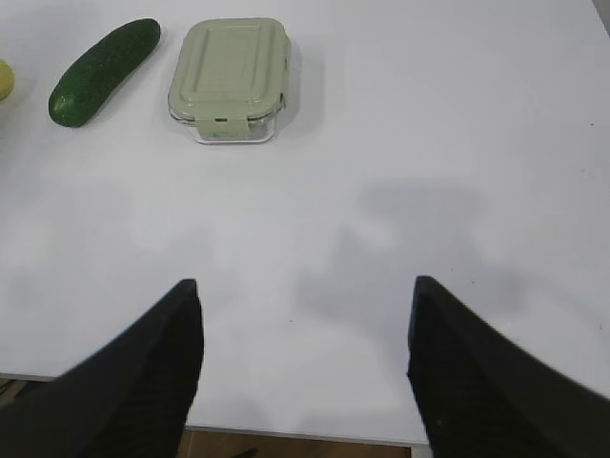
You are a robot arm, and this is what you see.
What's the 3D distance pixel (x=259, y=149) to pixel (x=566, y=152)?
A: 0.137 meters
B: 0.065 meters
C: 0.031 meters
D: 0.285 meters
D: 0.285 meters
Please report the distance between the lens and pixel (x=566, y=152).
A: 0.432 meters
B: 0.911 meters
A: 0.432 meters
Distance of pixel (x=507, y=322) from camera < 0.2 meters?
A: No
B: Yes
A: No
